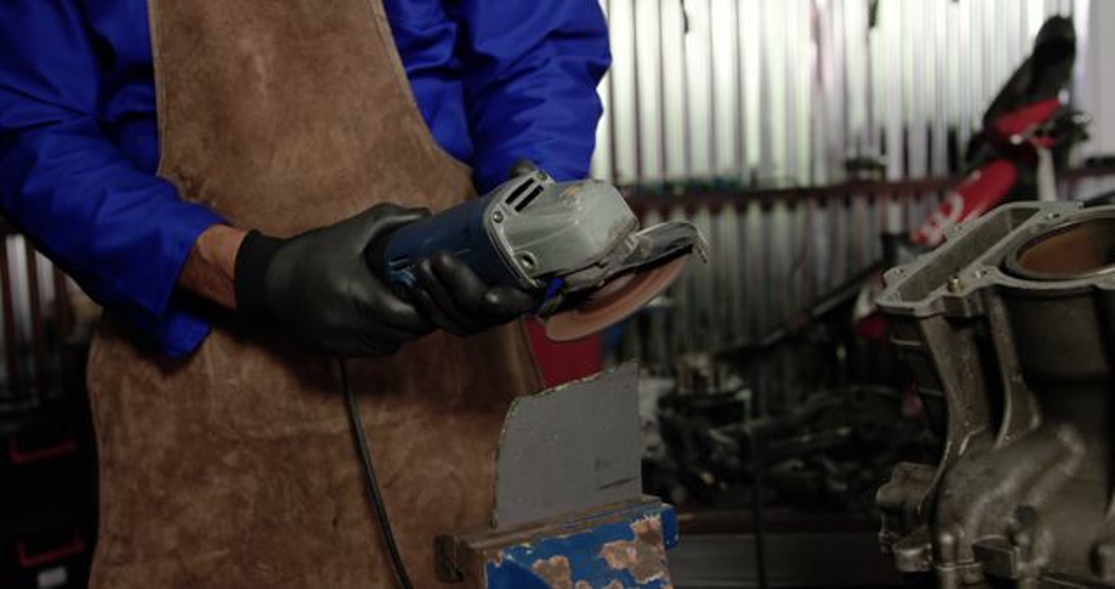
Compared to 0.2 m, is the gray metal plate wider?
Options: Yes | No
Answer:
No
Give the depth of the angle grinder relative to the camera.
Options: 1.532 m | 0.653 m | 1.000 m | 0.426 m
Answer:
1.000 m
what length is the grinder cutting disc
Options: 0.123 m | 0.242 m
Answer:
0.123 m
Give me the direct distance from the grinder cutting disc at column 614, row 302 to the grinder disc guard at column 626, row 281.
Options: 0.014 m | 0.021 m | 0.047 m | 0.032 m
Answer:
0.032 m
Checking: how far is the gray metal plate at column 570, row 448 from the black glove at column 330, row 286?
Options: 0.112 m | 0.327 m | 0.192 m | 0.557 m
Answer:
0.192 m
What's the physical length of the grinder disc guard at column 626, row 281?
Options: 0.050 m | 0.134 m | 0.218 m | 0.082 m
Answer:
0.134 m
